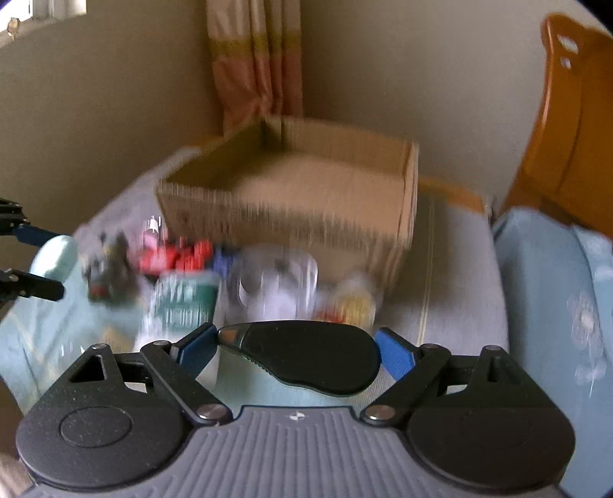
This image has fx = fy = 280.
farther from camera: the point at (268, 477) or the point at (298, 140)?
[1] the point at (268, 477)
[2] the point at (298, 140)
2
Next: depth of the point at (409, 320) minus depth of the point at (260, 370).
[1] 3.2 centimetres
[2] 6.4 centimetres
1
quick q: the point at (320, 200) under 19 centimetres from the cam?
[1] Yes
[2] No
2
Estimate how far from the lens the point at (277, 180) is.
[1] 37.7 centimetres
[2] 63.2 centimetres
1
How much distance lies between the point at (268, 477) and the point at (263, 179), point to point?
[1] 67.1 centimetres
[2] 37.3 centimetres
[3] 217.5 centimetres
[4] 120.8 centimetres
2
Compute the depth of the point at (263, 179) in camera coordinates.
[1] 37.7 centimetres
[2] 65.2 centimetres
[3] 112.8 centimetres
1
